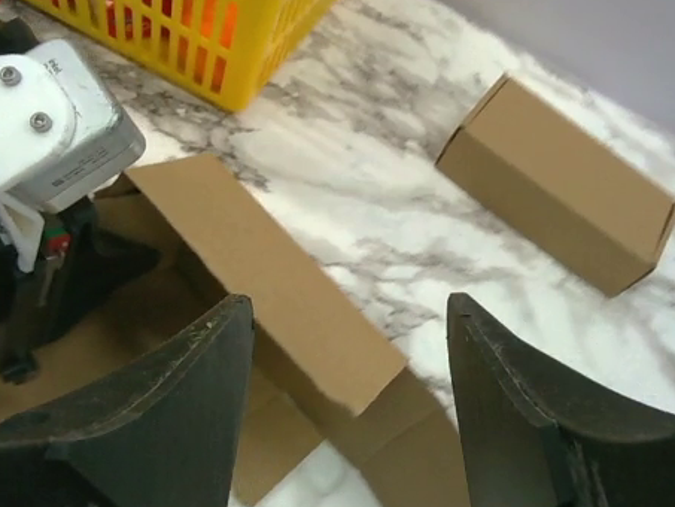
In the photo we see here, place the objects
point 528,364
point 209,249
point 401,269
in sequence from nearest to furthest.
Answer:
point 528,364
point 209,249
point 401,269

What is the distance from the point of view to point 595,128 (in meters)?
0.571

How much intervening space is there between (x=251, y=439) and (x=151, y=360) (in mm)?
247

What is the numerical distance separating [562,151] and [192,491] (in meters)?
0.428

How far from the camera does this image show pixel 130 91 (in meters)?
0.437

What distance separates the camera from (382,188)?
1.492 ft

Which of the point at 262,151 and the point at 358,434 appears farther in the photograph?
the point at 262,151

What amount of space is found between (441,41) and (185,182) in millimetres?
387

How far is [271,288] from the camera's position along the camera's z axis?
0.264 metres

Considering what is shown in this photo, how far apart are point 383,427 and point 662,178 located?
0.422 metres

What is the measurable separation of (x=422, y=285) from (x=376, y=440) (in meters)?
0.131

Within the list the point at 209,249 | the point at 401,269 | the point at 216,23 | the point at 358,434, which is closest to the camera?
the point at 209,249

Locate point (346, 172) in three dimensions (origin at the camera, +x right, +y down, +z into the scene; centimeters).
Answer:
(0.7, -6.3, 45.3)

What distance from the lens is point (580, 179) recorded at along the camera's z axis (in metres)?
0.446

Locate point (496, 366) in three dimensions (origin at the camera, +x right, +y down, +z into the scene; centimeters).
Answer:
(2.6, 1.8, 9.5)

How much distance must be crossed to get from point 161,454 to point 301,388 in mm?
259

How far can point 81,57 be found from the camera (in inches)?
7.21

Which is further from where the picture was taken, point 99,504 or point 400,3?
point 400,3

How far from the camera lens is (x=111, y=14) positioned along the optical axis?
16.36 inches

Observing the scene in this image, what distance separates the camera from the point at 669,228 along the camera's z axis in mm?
446

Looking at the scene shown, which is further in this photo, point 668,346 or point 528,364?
point 668,346

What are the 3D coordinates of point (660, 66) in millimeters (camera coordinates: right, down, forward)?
(324, -187, 558)

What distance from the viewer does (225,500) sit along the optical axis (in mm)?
125
